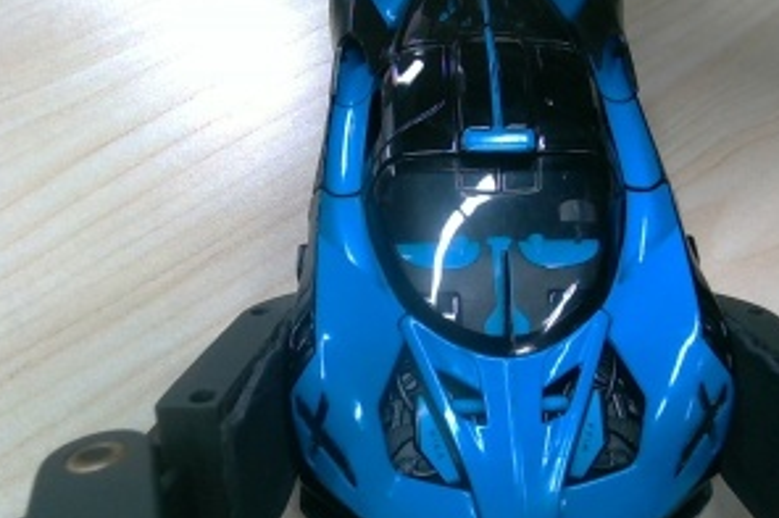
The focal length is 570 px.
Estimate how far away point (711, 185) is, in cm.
13.5
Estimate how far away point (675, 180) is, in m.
0.135
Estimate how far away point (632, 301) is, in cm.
8.0
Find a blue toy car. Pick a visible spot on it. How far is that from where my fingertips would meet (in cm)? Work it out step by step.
Where the fingertips would meet: pixel (493, 332), depth ≈ 11.4 cm
Blue toy car: pixel (511, 366), depth ≈ 7.6 cm
Ahead = object depth - fingertip depth = 7.6 - 11.4 = -3.8 cm
Right of the fingertips ≈ -0.1 cm
Down from the fingertips ≈ 0.2 cm
Total distance = sqrt(ahead^2 + right^2 + down^2) = sqrt((-3.8)^2 + (-0.1)^2 + 0.2^2) = 3.8 cm
